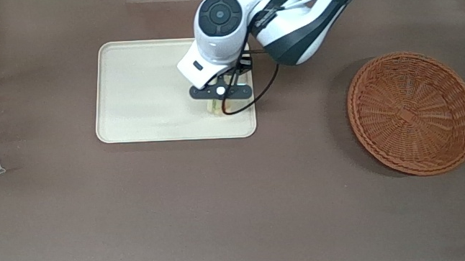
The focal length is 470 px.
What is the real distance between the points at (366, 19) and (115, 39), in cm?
63.8
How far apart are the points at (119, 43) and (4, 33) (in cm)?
30.8
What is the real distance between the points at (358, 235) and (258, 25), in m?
0.542
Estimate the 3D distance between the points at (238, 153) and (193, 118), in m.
0.131
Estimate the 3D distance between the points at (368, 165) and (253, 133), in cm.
26.3
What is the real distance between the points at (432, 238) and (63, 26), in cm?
98.9
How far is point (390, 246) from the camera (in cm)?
99.3
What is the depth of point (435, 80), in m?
1.105
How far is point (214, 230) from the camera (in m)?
1.021
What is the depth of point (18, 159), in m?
1.102
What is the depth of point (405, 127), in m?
1.062
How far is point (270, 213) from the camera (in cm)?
102.7
